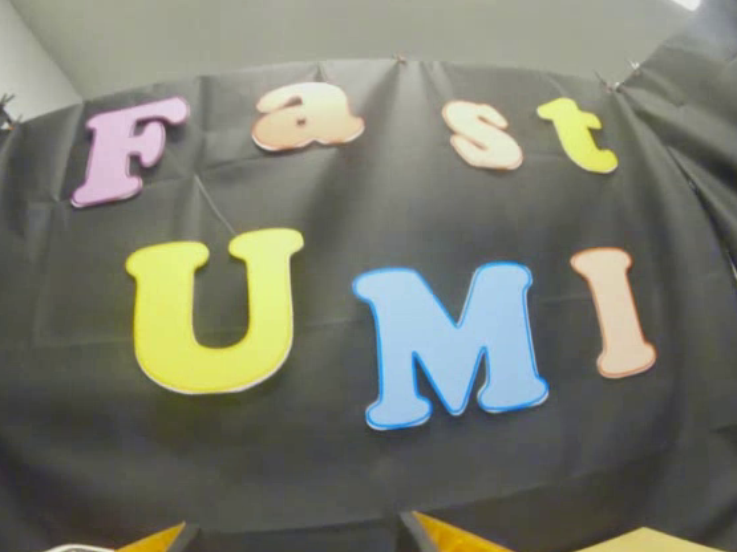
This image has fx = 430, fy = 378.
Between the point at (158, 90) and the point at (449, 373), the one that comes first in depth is the point at (449, 373).
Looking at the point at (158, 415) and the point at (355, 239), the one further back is the point at (355, 239).
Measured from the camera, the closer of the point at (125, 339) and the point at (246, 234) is the point at (125, 339).
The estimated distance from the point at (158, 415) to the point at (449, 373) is 0.539 metres.
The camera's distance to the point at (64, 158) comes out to 0.920 metres.
